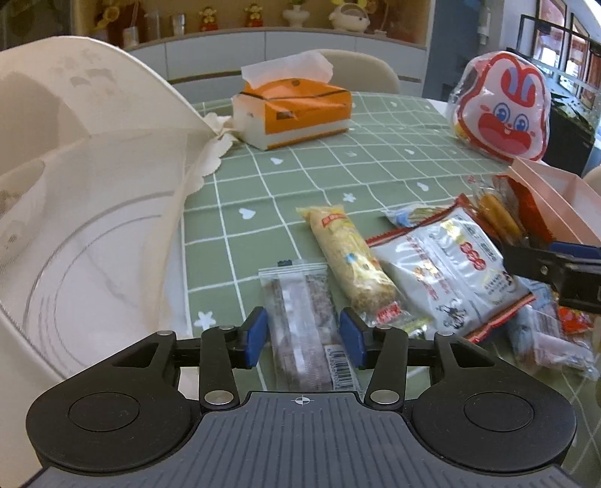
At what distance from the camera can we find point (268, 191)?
270 millimetres

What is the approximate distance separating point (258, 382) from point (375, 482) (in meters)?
0.108

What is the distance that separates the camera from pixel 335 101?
1.189ft

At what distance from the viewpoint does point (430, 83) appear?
2222mm

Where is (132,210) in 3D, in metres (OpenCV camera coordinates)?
(-0.170, -0.038, 0.247)

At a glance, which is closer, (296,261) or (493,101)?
(296,261)

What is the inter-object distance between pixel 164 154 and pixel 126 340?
25.4cm

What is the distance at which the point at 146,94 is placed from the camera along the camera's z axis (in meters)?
0.264

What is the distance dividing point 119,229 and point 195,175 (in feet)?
0.340

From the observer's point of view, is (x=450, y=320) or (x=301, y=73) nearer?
(x=450, y=320)

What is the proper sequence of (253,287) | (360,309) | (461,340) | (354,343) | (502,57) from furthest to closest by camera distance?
(502,57)
(253,287)
(360,309)
(354,343)
(461,340)

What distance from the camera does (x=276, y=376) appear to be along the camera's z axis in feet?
0.432

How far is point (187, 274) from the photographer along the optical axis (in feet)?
0.616

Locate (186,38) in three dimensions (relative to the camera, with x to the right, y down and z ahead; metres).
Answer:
(-0.467, -0.849, 0.834)

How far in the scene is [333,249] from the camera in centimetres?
19.3

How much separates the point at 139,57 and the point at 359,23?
101.9 cm

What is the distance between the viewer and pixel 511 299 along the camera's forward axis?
13.9cm

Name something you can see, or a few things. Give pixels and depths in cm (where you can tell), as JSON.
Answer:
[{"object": "brown bar", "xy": [300, 296], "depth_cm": 15.5}, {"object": "white mesh food cover", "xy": [86, 187]}, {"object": "yellow grain roll", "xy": [349, 258], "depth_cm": 18.1}, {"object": "green checked tablecloth", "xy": [300, 176], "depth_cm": 29.5}]
